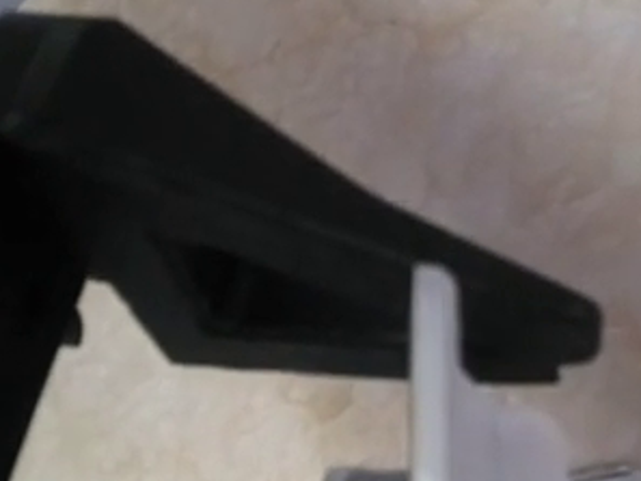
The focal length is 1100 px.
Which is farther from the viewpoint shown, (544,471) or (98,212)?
(98,212)

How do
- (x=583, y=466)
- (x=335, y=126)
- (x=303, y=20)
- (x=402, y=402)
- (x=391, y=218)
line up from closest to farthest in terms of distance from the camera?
1. (x=391, y=218)
2. (x=583, y=466)
3. (x=402, y=402)
4. (x=335, y=126)
5. (x=303, y=20)

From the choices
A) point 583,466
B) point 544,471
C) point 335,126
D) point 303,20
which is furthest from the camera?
point 303,20

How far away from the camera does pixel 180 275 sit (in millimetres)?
159

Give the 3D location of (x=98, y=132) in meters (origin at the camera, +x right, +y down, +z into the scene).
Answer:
(-0.027, -0.013, 0.134)

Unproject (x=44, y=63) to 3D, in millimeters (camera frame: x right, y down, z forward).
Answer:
(-35, -22, 137)

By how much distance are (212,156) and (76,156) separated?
17mm

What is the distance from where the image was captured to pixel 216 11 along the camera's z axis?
0.539 meters

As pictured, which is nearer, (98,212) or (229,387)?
(98,212)

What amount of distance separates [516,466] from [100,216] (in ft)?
0.227

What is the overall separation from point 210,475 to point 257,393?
0.115 feet

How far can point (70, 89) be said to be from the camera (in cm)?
13.5

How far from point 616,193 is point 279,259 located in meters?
0.245

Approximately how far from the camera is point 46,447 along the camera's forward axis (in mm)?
462

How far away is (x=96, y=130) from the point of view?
5.27 inches

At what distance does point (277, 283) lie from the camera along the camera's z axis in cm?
17.2

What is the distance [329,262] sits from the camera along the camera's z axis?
0.454 feet

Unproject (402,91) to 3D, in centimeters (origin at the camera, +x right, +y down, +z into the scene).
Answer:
(3.3, -6.0, 44.1)

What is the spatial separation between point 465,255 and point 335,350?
34mm

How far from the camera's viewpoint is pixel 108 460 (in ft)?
1.436

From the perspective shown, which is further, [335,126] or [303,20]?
[303,20]

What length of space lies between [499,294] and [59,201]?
0.059 meters

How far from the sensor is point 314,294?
0.167 m
